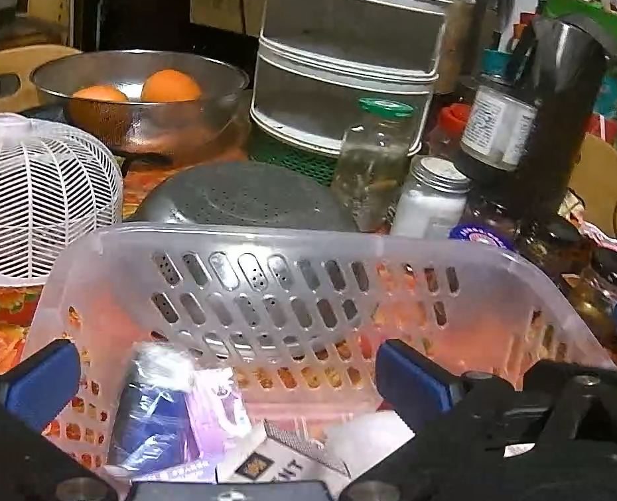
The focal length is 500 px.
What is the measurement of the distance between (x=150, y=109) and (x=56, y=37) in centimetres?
67.5

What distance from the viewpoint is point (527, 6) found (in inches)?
43.05

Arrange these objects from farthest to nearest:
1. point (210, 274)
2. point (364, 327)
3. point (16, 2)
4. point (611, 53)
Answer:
point (16, 2) → point (611, 53) → point (364, 327) → point (210, 274)

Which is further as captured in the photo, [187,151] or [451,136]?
[187,151]

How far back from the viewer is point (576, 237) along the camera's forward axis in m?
0.431

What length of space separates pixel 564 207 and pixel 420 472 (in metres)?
0.678

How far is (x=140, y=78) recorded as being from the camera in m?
0.725

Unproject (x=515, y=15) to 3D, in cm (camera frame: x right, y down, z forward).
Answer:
(57.3, -60.3, 112.0)

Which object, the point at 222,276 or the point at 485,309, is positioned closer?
the point at 222,276

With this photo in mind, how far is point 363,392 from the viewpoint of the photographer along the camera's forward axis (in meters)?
0.338

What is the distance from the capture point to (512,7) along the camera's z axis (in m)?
1.114

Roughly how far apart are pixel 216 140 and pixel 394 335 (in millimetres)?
429

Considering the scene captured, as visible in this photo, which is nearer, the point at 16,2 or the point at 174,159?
the point at 174,159

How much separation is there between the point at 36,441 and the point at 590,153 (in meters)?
1.024

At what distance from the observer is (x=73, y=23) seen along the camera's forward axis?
97.1cm

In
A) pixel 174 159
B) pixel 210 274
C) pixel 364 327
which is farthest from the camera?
pixel 174 159

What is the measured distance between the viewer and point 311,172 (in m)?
0.596

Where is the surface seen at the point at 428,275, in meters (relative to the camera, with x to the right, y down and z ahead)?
(0.076, 0.016, 0.306)

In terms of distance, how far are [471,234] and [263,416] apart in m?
0.246

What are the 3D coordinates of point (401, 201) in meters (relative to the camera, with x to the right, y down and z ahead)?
(0.097, -0.049, 0.504)

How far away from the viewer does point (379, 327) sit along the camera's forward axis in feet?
1.031

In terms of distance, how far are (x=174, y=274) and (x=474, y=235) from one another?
28.2cm

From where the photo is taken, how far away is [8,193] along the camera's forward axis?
0.292m
